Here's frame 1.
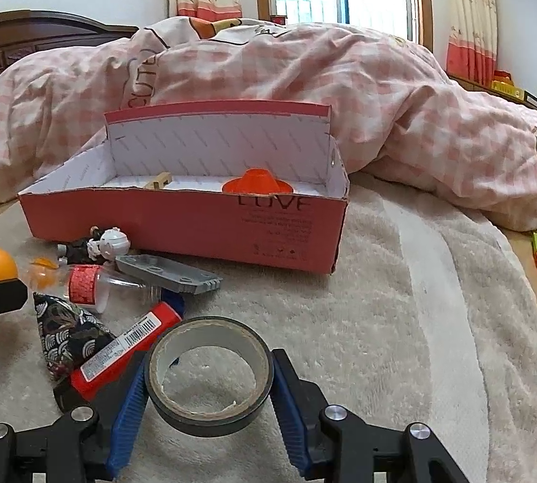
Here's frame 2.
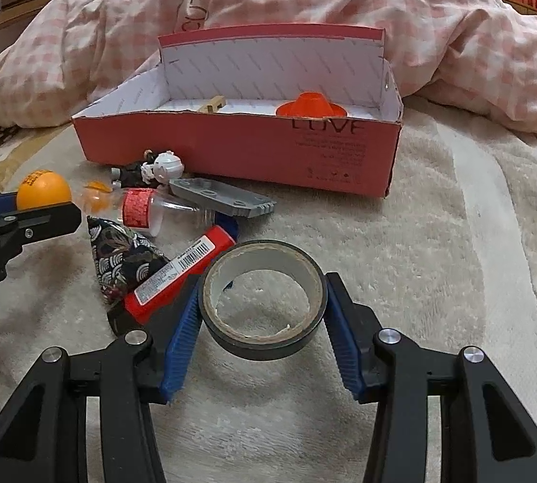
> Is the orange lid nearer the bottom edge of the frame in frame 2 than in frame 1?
no
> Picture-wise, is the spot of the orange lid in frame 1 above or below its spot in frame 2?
below
